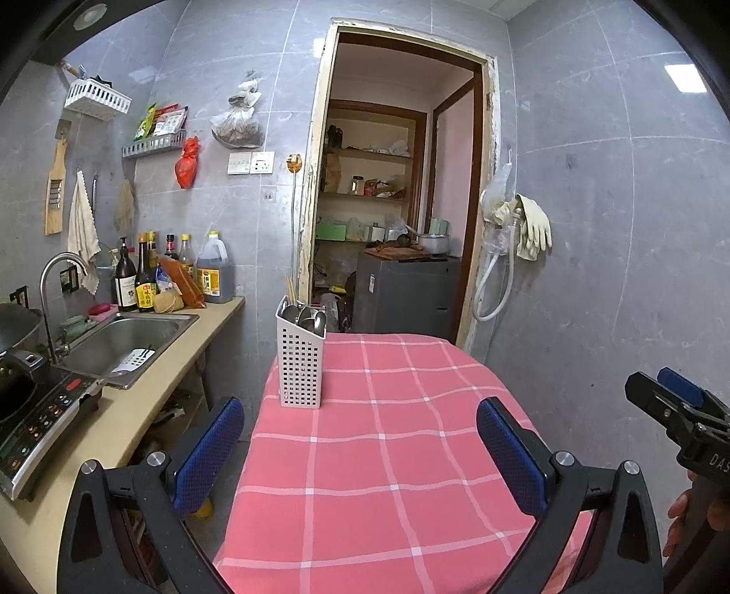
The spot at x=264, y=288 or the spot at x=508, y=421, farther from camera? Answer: the spot at x=264, y=288
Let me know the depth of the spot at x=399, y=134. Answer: around 205.2 cm
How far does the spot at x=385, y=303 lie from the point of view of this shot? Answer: around 146.9 cm
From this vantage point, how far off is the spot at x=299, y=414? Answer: around 44.6 cm
